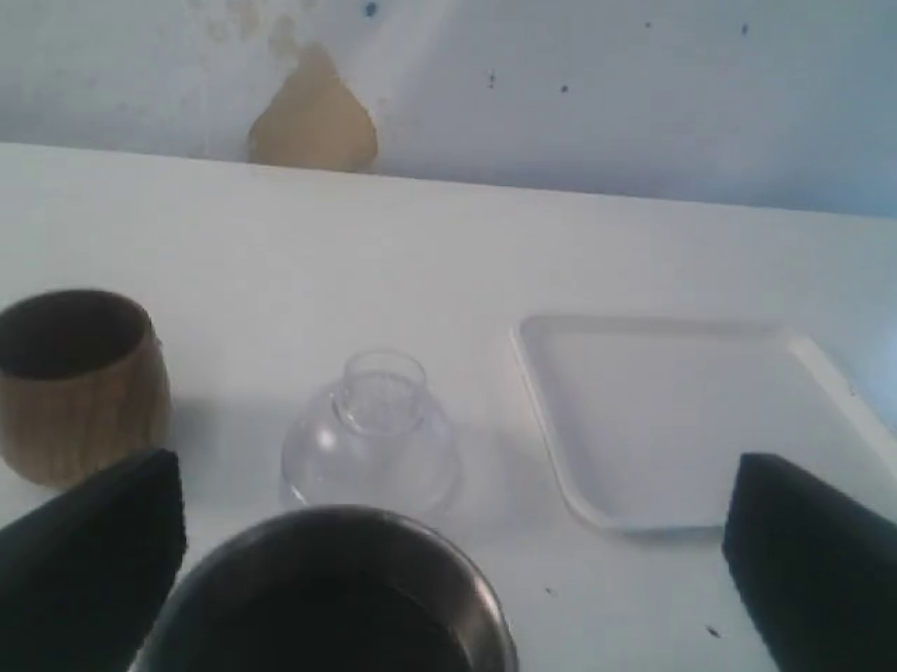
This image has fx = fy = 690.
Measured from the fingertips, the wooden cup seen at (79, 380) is 9.0 inches away.
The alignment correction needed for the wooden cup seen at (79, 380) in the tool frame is 6.1 inches left and 2.3 inches down.
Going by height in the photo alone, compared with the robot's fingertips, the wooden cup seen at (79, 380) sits higher.
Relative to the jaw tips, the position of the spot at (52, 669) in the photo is lower.
